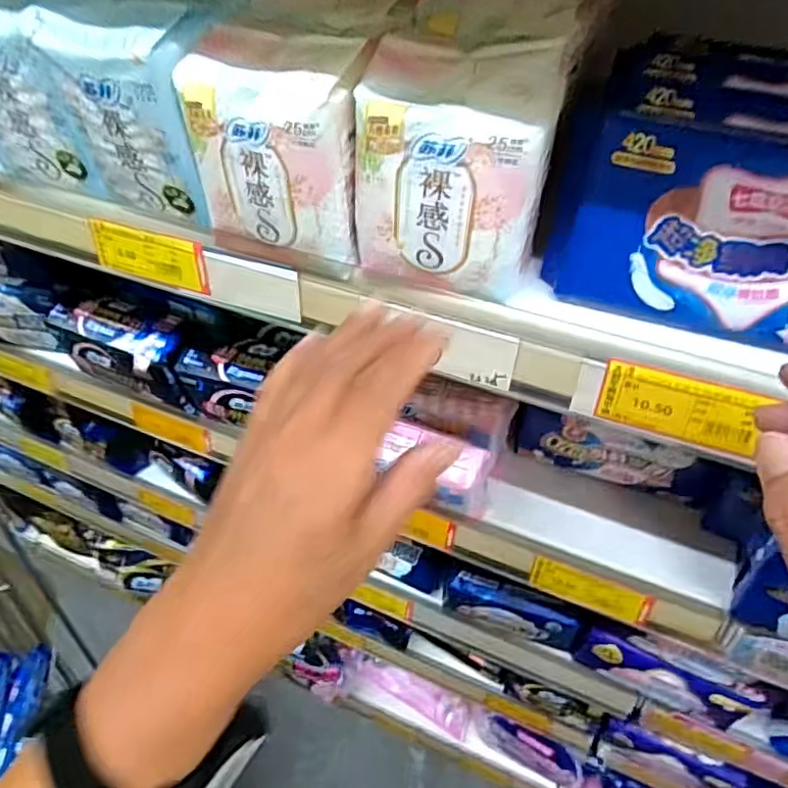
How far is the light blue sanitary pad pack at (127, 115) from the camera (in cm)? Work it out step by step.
Endpoints: (191, 12), (191, 221)
Real size ≈ 12.5 cm
Apparent size = 221 − 12 = 209 px
Focal length ≈ 620 px
Distance from the camera = focal length × real size / apparent size = 620 × 12.5 / 209 = 37.1 cm
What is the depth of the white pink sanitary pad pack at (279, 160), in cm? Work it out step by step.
Endpoints: (270, 33), (270, 246)
Real size ≈ 12.3 cm
Apparent size = 246 − 33 = 213 px
Distance from the camera = focal length × real size / apparent size = 620 × 12.3 / 213 = 35.8 cm
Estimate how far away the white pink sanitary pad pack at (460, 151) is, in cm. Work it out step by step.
Endpoints: (462, 51), (462, 292)
Real size ≈ 13.0 cm
Apparent size = 292 − 51 = 241 px
Distance from the camera = focal length × real size / apparent size = 620 × 13.0 / 241 = 33.4 cm
